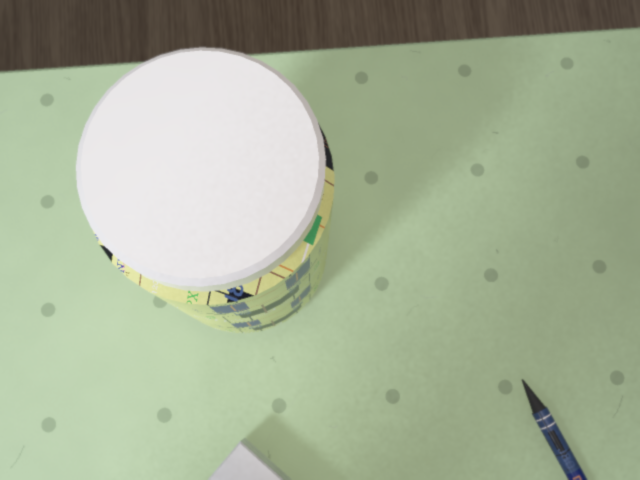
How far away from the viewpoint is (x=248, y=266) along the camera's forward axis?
0.656ft

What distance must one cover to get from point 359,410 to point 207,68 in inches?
7.28

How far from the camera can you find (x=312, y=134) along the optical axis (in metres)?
0.208

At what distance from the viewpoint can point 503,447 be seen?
331mm

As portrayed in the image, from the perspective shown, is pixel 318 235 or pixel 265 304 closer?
pixel 318 235

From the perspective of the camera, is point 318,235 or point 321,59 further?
point 321,59

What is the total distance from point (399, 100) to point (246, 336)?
0.140m

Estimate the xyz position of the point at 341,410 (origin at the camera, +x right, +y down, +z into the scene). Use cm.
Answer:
(1.0, 7.9, 33.3)

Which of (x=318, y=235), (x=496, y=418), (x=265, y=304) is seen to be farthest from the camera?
(x=496, y=418)

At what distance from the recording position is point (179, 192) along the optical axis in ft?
0.669

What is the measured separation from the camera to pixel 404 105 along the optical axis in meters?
0.363

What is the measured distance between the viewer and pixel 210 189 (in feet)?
0.670

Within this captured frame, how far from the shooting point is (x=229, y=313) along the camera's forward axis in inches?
9.70

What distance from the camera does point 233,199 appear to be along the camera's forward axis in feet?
0.669

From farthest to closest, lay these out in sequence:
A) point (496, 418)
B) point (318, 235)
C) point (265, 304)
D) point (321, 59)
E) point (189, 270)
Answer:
point (321, 59) > point (496, 418) > point (265, 304) > point (318, 235) > point (189, 270)

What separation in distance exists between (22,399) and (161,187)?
18.1 centimetres

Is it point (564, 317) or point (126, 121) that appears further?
point (564, 317)

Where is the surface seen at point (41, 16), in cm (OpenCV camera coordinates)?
(-50.3, -40.4, 130.1)

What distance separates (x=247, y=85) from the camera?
0.211 metres

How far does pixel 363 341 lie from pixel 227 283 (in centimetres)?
14.9

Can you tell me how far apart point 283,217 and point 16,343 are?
19.6 centimetres

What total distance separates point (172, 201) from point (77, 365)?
0.166 meters

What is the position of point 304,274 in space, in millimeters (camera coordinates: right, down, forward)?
(-5, 12, 248)
